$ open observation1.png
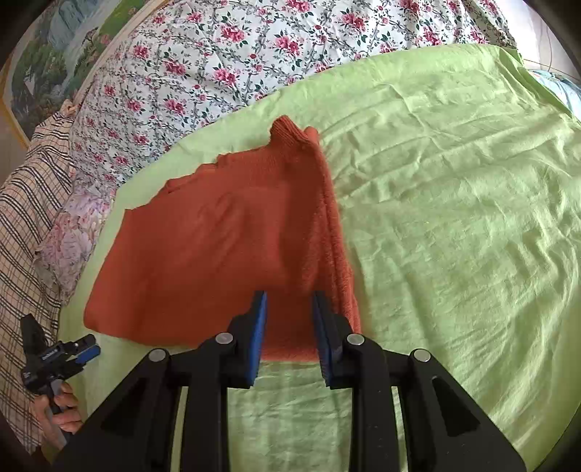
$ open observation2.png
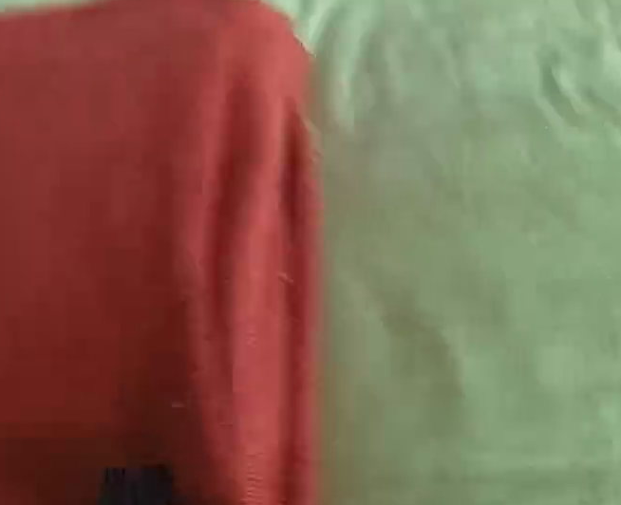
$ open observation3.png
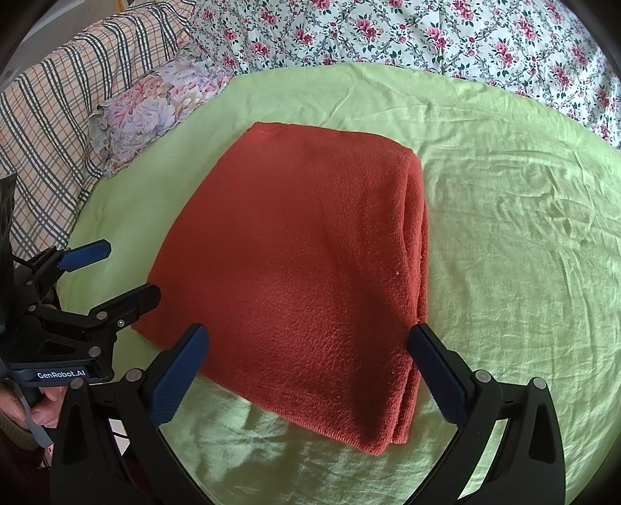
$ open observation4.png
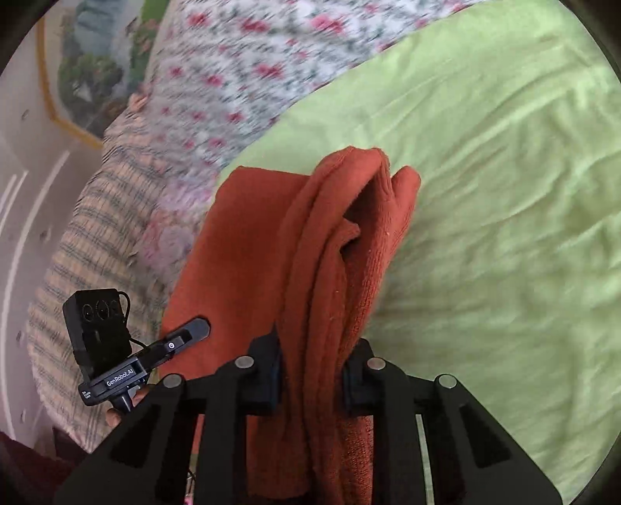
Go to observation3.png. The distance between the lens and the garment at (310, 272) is 16 cm.
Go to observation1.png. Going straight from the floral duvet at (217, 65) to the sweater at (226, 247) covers 41 cm.
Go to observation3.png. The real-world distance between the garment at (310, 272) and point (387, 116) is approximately 30 cm.
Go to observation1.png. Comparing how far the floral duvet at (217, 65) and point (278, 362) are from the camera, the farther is the floral duvet at (217, 65).
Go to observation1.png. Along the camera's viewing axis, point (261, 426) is 11 cm out.
